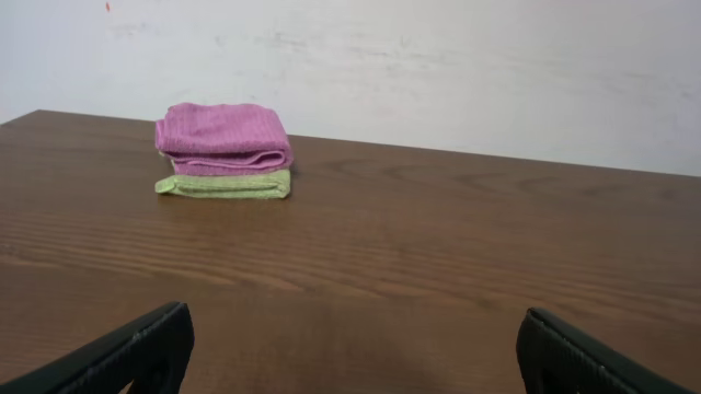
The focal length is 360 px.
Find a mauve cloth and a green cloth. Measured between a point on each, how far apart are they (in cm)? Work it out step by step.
Mauve cloth: pixel (220, 140), depth ~ 41.9 cm
Green cloth: pixel (268, 185), depth ~ 43.3 cm
Gap across the image ~ 7.5 cm
Depth gap = 43.3 - 41.9 = 1.4 cm
Total distance = sqrt(gap across the image**2 + depth gap**2) = sqrt(7.5**2 + 1.4**2) = 7.6 cm
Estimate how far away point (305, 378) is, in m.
0.255
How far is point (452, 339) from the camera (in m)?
0.294
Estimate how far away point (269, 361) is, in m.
0.263
